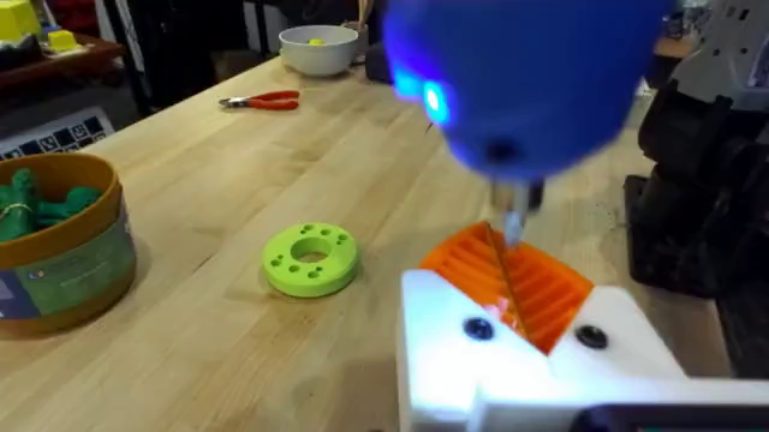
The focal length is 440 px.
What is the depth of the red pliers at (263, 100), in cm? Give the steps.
Actual span ~ 13.0 cm
Edge pixels: (220, 100), (298, 100)
Span in pixels = 298 - 220 = 78 px
Distance = focal length * actual span / span in pixels = 440 * 13.0 / 78 = 73.3 cm
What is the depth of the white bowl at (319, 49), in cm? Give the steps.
Actual span ~ 14.4 cm
Edge pixels: (280, 51), (357, 51)
Span in pixels = 357 - 280 = 77 px
Distance = focal length * actual span / span in pixels = 440 * 14.4 / 77 = 82.3 cm
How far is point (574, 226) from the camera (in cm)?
47.8
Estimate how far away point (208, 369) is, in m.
0.33
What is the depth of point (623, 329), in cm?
11.5
